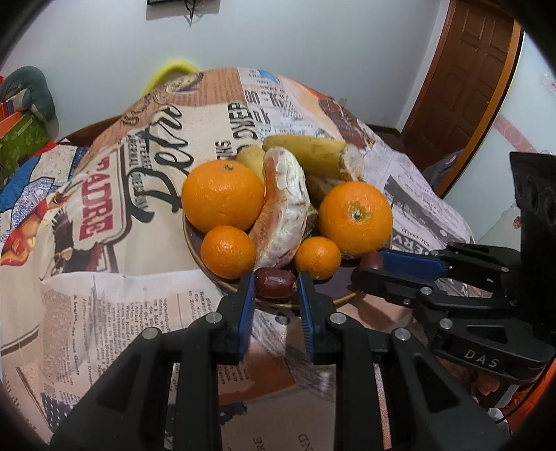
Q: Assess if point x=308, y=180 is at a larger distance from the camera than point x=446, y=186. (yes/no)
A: no
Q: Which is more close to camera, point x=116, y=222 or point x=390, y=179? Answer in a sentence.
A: Between point x=116, y=222 and point x=390, y=179, the one more in the foreground is point x=116, y=222.
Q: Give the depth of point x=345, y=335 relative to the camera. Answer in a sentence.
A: The camera's distance to point x=345, y=335 comes out to 66 millimeters.
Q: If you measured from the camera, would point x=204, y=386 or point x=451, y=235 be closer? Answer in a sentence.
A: Between point x=204, y=386 and point x=451, y=235, the one that comes first in depth is point x=204, y=386.
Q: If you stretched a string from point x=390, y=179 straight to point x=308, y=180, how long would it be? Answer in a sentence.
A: The real-world distance between point x=390, y=179 and point x=308, y=180 is approximately 160 millimeters.
